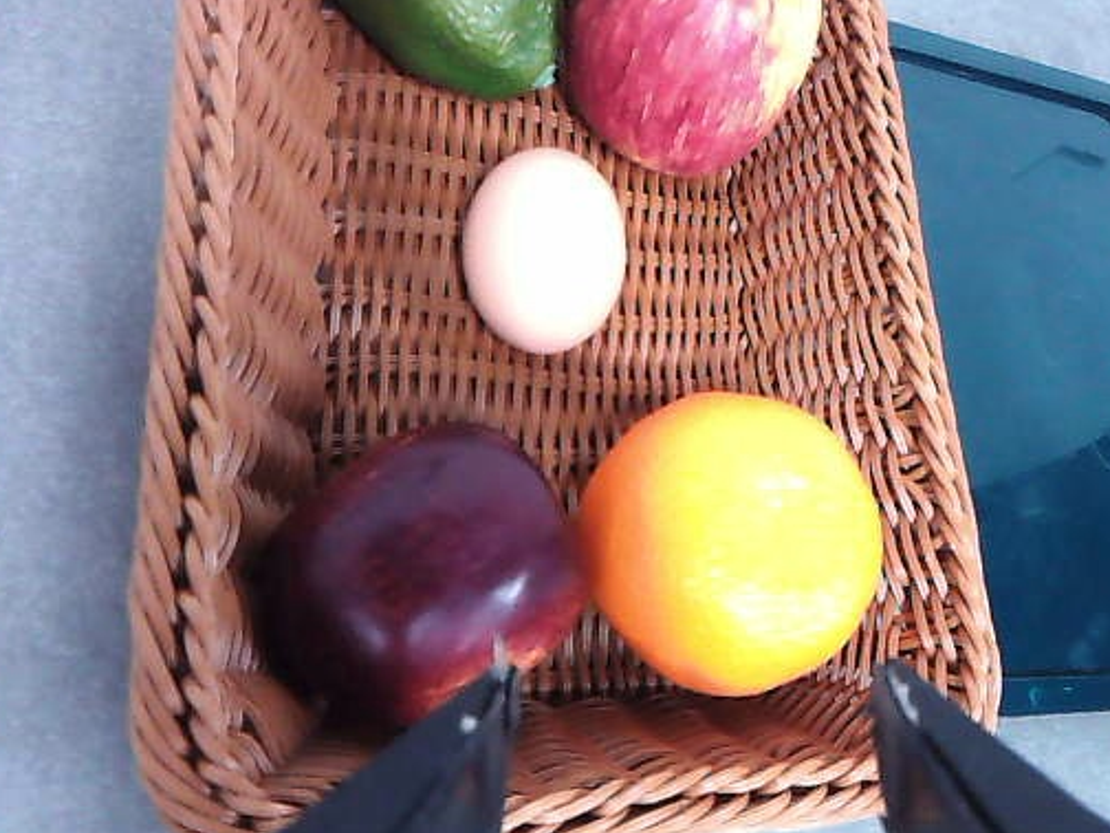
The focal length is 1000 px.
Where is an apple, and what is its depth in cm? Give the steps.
Pixel: (697, 38)
Opposite edges: (564, 51), (815, 51)
Size in pixels = 815 − 564 = 251 px
Physical size ≈ 7.3 cm
Distance from the camera = focal length × physical size ÷ size in pixels = 1000 × 7.3 ÷ 251 = 29.1 cm
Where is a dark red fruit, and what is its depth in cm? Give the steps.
Pixel: (423, 569)
Opposite edges: (264, 647), (558, 503)
Size in pixels = √((558 − 264)² + (647 − 503)²) = 327 px
Physical size ≈ 7.0 cm
Distance from the camera = focal length × physical size ÷ size in pixels = 1000 × 7.0 ÷ 327 = 21.4 cm
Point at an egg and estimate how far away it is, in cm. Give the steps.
Pixel: (547, 250)
Opposite edges: (543, 148), (543, 353)
Size in pixels = 353 − 148 = 205 px
Physical size ≈ 5.6 cm
Distance from the camera = focal length × physical size ÷ size in pixels = 1000 × 5.6 ÷ 205 = 27.3 cm
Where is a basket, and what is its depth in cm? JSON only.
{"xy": [238, 366], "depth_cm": 21.3}
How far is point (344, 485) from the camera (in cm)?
21.0
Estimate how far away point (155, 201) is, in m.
0.272
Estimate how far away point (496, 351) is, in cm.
28.8
